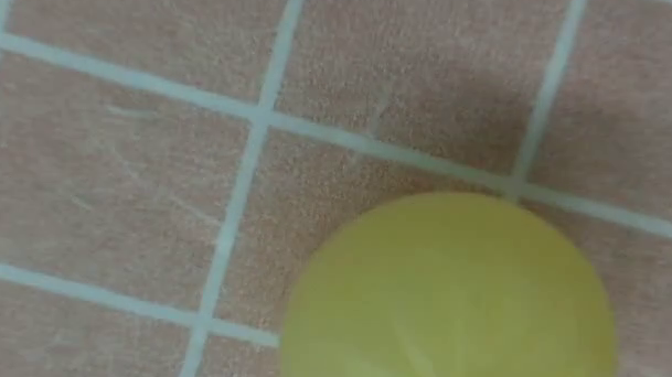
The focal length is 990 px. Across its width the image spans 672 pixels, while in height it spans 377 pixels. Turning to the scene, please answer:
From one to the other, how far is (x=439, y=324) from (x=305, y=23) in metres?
0.060

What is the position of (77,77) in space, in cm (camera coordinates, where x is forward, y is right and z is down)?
(17.0, -4.4, -1.9)

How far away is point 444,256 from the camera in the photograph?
0.150 m

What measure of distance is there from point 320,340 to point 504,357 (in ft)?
0.094

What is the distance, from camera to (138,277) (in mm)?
175

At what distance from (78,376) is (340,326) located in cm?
5.4

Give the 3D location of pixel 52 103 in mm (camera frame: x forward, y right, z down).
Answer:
(170, -49, -15)

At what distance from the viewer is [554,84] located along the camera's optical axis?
0.180 m

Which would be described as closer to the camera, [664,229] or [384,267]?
[384,267]

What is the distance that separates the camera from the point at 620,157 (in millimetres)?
182

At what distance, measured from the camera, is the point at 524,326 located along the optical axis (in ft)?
0.477

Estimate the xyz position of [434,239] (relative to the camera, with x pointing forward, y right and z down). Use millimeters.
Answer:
(153, 15, 8)

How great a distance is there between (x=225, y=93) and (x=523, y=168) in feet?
0.178

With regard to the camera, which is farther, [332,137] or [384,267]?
[332,137]

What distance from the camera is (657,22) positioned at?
0.181m

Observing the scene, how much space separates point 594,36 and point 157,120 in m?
0.077

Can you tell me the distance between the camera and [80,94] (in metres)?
0.171

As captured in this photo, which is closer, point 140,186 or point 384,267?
point 384,267

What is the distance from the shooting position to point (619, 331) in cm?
18.6

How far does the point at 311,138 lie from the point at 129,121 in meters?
0.032

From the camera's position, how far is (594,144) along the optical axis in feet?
0.596
